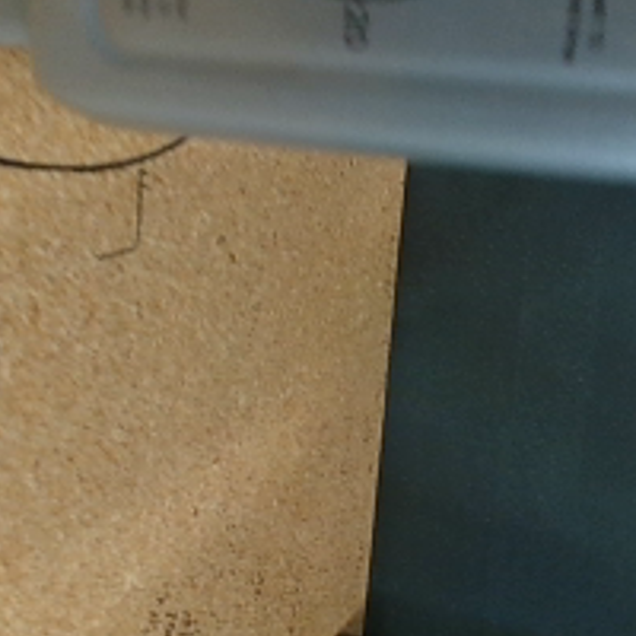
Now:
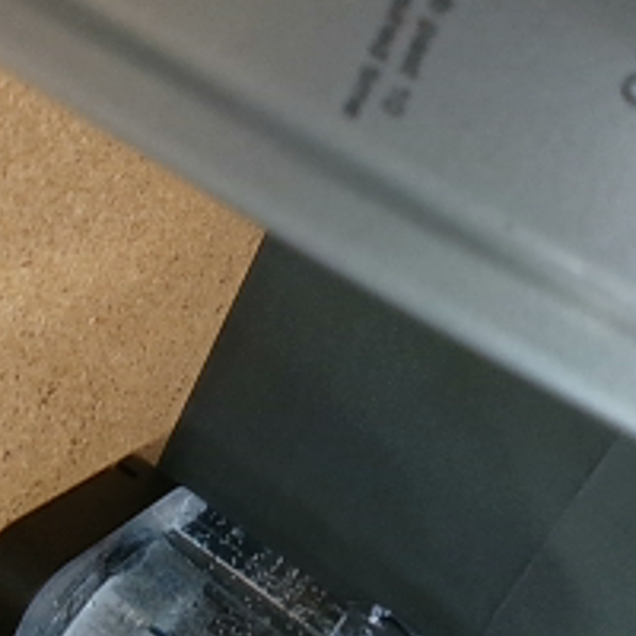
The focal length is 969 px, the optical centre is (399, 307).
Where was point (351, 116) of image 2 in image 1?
[570, 61]
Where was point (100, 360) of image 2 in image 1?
[291, 541]
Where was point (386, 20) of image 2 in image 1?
out of view
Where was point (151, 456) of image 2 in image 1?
[355, 631]
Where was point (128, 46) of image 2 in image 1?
[405, 82]
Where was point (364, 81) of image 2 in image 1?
[570, 36]
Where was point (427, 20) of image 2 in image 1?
out of view
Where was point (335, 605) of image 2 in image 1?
out of view
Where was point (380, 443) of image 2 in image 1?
[561, 537]
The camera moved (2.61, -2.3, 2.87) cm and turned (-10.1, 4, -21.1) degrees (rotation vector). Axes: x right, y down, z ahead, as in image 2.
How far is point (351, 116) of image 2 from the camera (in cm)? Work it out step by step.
Same point in image 1: (570, 61)
Lens distortion: small
With the camera's turn undone = (570, 61) rotated by (10.1, -4, 21.1) degrees = (622, -51)
Disparity in x = 622 − 351 = 271 px
Pixels from centre = 622 − 399 = 223 px
Depth = (focal length × move right − pixels from centre × move ahead) ÷ disparity = (969 × 2.61 − 223 × 2.87) ÷ 271 = (2529.09 − 640.01) ÷ 271 = 1889.08 ÷ 271 = 7.0 cm
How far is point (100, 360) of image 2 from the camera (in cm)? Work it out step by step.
Same point in image 1: (291, 541)
Lens distortion: small
With the camera's turn undone = (291, 541) rotated by (10.1, -4, 21.1) degrees = (181, 306)
Disparity in x = 181 − 100 = 81 px
Pixels from centre = 181 − 399 = -218 px
Depth = (focal length × move right − pixels from centre × move ahead) ÷ disparity = (969 × 2.61 − (-218) × 2.87) ÷ 81 = (2529.09 − (-625.66)) ÷ 81 = 3154.75 ÷ 81 = 38.9 cm
